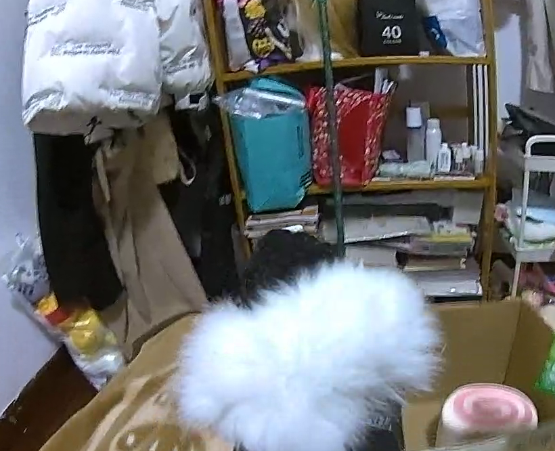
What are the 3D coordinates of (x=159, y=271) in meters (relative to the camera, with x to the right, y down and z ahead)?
(-0.325, 0.120, 1.111)

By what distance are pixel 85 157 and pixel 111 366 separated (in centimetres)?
58.6

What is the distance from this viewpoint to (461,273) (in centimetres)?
112.0

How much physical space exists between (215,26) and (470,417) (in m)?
0.993

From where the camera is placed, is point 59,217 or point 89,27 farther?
point 59,217

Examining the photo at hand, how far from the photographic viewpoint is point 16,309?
99.8 centimetres

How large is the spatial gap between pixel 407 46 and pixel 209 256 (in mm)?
782

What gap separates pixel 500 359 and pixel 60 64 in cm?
79.7

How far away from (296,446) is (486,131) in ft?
3.441

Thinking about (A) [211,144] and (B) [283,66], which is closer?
(B) [283,66]

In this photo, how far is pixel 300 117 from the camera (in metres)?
0.996

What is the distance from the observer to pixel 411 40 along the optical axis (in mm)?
925

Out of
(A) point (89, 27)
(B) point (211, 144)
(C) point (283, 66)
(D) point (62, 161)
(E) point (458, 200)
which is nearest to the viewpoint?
(A) point (89, 27)

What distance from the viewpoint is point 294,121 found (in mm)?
986

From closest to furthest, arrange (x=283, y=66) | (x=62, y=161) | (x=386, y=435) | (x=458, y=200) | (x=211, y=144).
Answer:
1. (x=386, y=435)
2. (x=62, y=161)
3. (x=283, y=66)
4. (x=458, y=200)
5. (x=211, y=144)

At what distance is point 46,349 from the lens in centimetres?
110.3

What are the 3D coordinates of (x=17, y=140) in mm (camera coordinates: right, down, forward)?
(-744, -268, 1015)

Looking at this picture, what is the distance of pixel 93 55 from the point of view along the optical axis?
678 mm

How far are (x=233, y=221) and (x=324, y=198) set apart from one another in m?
0.266

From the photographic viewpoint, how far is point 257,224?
1.108 meters

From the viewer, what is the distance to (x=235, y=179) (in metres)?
1.092

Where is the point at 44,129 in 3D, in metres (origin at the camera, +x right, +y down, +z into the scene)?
(-0.441, -0.194, 0.692)

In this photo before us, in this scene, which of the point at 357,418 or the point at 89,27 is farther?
the point at 89,27
